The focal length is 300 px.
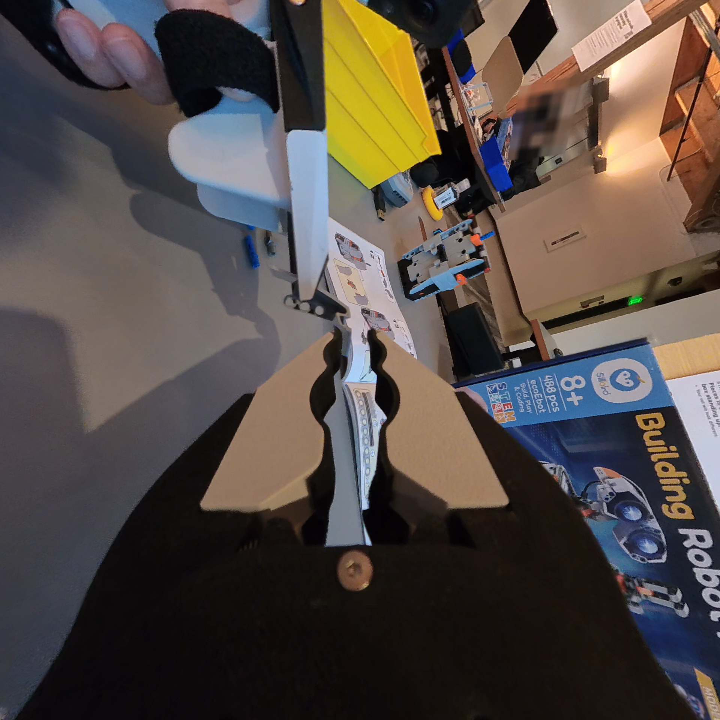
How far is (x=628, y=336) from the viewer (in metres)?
3.60

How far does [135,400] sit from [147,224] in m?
0.10

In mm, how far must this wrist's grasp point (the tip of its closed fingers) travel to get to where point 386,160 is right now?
324

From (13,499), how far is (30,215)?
118 millimetres

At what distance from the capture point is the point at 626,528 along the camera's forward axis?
27.8cm

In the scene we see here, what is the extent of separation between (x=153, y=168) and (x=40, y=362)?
132 mm

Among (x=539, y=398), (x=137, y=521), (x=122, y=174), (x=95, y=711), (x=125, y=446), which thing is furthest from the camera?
(x=539, y=398)

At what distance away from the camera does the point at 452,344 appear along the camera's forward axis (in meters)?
0.53

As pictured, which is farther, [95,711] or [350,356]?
[350,356]

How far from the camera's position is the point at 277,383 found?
0.326 feet

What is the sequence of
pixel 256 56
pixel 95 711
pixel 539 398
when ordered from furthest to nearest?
pixel 539 398, pixel 256 56, pixel 95 711

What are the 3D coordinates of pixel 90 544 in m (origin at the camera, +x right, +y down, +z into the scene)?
(-0.107, 0.073, 0.120)

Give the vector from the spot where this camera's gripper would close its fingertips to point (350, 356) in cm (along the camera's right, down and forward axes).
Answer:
(-0.7, 1.0, 11.0)

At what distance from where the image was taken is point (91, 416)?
13.1cm

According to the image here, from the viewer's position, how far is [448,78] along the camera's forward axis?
2.16 meters

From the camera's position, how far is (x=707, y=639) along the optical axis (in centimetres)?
23.9

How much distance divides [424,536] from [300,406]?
48 mm

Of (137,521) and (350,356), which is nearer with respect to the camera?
(137,521)

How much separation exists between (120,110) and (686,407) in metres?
0.59

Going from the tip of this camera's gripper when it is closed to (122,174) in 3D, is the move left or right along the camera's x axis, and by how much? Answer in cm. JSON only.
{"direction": "left", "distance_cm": 13.0}

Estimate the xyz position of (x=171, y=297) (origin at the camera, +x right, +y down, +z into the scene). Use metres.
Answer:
(-0.106, -0.036, 0.171)

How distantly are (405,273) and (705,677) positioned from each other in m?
0.47

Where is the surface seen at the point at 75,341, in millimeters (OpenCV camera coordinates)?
(-125, -8, 133)

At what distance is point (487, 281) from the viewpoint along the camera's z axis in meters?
4.88

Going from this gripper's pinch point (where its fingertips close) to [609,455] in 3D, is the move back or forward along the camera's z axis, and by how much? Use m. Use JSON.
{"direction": "forward", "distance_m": 0.140}

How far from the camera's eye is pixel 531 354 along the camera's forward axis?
1.56 meters

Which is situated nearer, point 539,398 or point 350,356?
point 350,356
